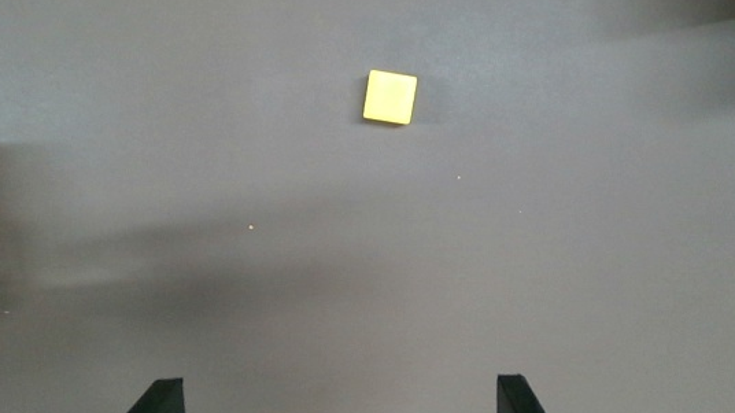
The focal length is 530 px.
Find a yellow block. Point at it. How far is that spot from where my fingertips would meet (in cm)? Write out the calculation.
Where the fingertips would meet: pixel (341, 386), depth ≈ 16.4 cm
Yellow block: pixel (390, 91), depth ≈ 54.0 cm
Forward = object depth − fingertip depth = 54.0 − 16.4 = 37.6 cm
Right of the fingertips ≈ 2.5 cm
Down from the fingertips ≈ -16.3 cm
Distance = √(forward² + right² + down²) = √(37.6² + 2.5² + (-16.3)²) = 41.1 cm
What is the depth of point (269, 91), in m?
0.593
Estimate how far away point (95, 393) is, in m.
0.646
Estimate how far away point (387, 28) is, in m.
0.582
